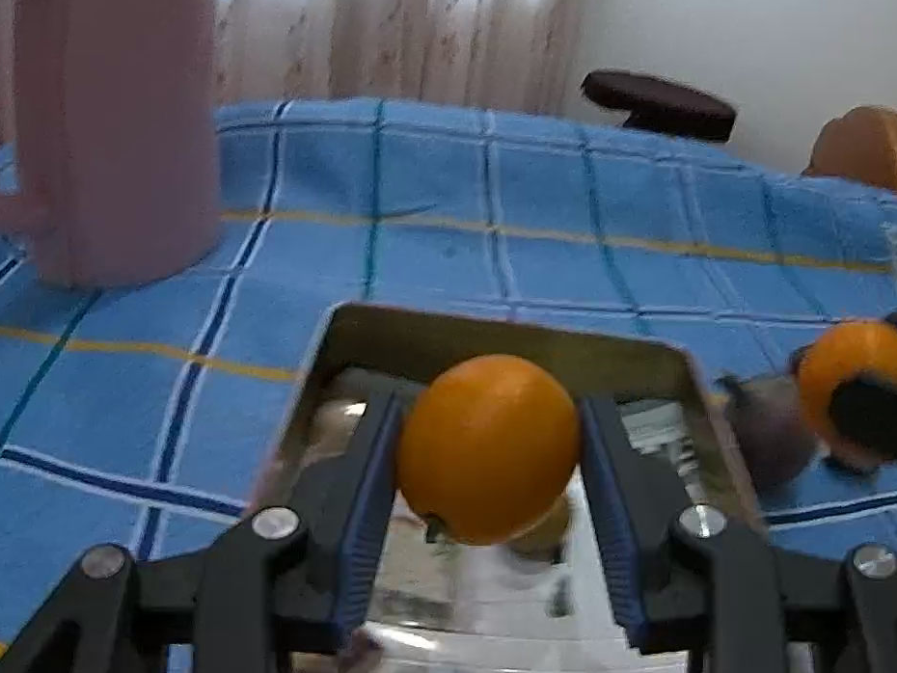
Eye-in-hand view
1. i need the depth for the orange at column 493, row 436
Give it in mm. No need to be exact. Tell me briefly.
103 millimetres, roughly.
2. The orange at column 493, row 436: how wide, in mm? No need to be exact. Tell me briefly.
Roughly 33 millimetres.
